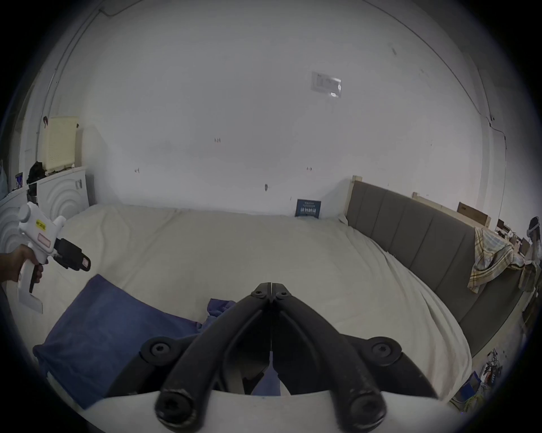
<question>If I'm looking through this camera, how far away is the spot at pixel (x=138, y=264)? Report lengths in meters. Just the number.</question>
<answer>0.409</answer>
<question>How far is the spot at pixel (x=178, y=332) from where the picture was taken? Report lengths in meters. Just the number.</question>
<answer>0.230</answer>
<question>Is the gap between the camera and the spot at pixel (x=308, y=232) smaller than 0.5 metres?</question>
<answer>Nope.</answer>
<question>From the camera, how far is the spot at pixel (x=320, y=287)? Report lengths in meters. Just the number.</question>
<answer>0.449</answer>
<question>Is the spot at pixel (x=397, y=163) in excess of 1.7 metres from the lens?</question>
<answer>Nope.</answer>
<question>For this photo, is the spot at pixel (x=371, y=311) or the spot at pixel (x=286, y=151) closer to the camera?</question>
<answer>spot at pixel (x=371, y=311)</answer>
